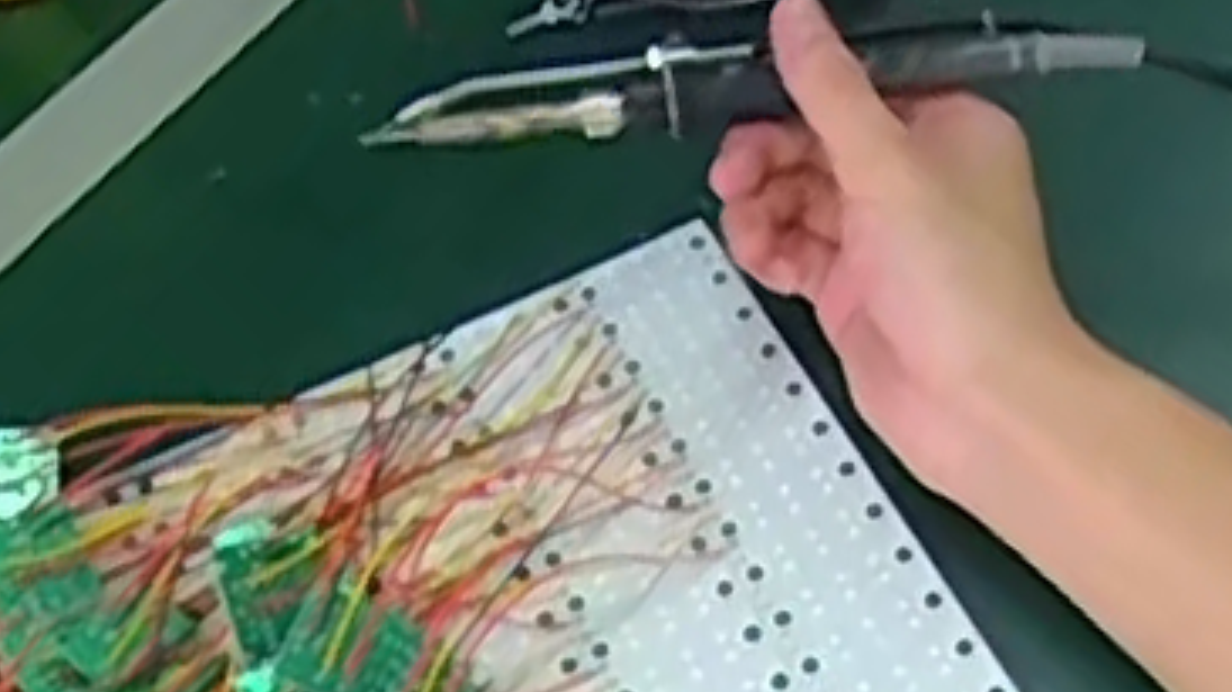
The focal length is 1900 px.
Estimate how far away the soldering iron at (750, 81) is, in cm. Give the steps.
Edges: (405, 107), (1146, 61)
Actual size parallel to the image plane ≈ 20.8 cm
Size in pixels = √((1146 − 405)² + (107 − 61)²) = 742 px
Depth = focal length × actual size ÷ size in pixels = 1900 × 20.8 ÷ 742 = 53.3 cm
